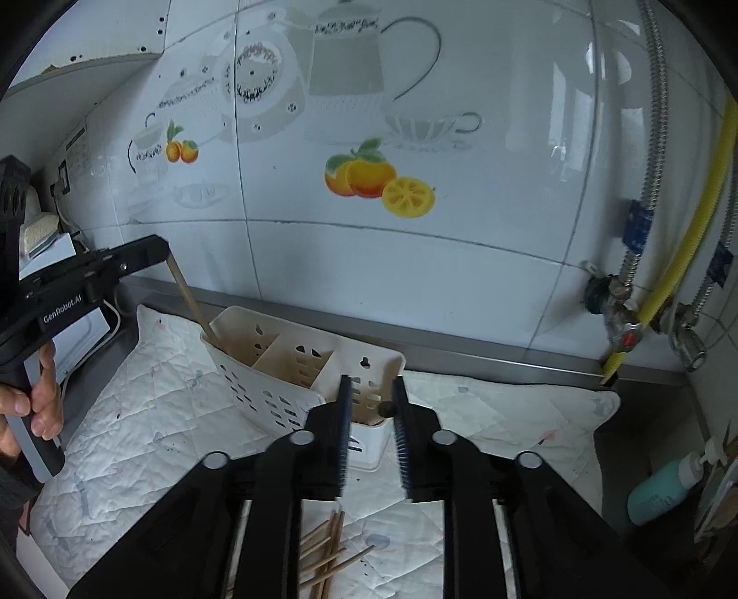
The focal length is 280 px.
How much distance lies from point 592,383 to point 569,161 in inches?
9.94

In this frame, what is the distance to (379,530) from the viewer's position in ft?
0.74

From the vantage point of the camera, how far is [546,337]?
0.27 m

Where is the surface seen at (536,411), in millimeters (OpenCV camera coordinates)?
(203, 118, 284)

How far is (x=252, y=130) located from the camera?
0.714 ft

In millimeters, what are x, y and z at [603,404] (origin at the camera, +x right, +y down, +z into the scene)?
(291, 114, 249)

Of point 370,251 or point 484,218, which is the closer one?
point 484,218

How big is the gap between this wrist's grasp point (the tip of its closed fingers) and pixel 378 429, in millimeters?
112

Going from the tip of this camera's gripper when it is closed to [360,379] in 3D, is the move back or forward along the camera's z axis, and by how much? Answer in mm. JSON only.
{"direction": "forward", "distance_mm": 141}

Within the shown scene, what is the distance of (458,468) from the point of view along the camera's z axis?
0.06 meters

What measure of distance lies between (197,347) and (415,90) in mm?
440

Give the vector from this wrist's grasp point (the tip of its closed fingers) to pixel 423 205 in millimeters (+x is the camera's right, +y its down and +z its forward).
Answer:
(46, -129, 100)

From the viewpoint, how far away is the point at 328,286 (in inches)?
12.12

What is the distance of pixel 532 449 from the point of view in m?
0.29

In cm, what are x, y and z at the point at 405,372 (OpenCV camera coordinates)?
(4.0, 6.4, 30.4)

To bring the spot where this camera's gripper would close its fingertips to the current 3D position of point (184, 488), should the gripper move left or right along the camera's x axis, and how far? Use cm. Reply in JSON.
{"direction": "left", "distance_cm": 4.6}

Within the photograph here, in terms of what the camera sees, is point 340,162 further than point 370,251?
No

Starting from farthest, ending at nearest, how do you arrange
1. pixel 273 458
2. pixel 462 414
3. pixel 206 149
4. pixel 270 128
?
pixel 462 414, pixel 206 149, pixel 270 128, pixel 273 458

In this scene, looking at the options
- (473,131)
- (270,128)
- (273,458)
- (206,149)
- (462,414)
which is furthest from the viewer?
(462,414)

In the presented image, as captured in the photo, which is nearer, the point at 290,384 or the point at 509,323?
the point at 290,384

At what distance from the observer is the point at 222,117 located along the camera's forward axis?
0.695ft

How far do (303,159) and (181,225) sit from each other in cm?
21.0

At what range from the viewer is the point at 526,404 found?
0.923 ft

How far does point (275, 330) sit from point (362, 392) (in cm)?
10.9

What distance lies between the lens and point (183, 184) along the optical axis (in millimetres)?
270

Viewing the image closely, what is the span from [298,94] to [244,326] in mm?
241

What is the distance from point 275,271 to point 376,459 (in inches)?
9.38
